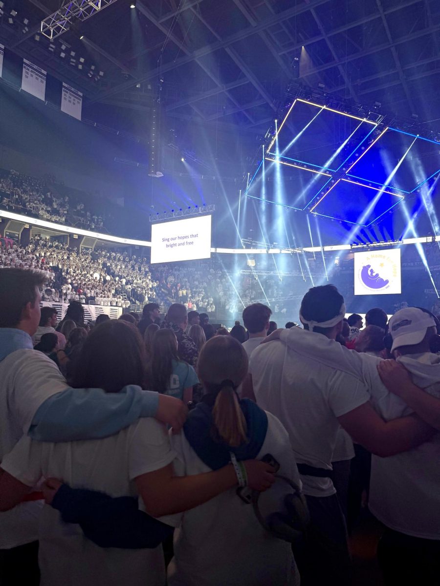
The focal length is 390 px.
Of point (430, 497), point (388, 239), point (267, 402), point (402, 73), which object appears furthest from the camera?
point (388, 239)

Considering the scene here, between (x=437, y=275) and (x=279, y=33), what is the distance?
10378 millimetres

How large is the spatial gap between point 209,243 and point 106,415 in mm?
13802

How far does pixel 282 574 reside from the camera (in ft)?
4.27

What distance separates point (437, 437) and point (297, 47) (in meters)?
12.7

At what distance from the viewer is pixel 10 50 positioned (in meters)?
11.8

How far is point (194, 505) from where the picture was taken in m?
1.17

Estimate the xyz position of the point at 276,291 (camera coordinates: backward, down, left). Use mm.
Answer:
(-20047, -63, -2930)

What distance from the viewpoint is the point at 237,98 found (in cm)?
1473

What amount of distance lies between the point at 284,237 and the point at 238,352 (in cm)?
1994

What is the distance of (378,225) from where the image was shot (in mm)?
16469

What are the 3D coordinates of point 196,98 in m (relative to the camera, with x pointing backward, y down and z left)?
(-14.24, -7.12, 0.87)

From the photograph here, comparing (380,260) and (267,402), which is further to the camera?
(380,260)

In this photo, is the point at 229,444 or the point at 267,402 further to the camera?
the point at 267,402

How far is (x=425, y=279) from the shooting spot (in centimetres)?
1605

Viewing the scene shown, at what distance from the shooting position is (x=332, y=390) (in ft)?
5.01

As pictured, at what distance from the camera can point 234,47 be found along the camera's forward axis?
11938mm

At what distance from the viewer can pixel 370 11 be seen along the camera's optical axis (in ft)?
32.9

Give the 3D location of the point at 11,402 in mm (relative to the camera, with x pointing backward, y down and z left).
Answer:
(-1322, 371, 708)

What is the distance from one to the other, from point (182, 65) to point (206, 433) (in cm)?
1436

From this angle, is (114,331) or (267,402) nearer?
(114,331)

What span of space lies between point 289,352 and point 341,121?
1306 centimetres

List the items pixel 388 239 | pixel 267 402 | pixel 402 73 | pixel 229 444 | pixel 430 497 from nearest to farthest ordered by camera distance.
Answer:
pixel 229 444
pixel 430 497
pixel 267 402
pixel 402 73
pixel 388 239
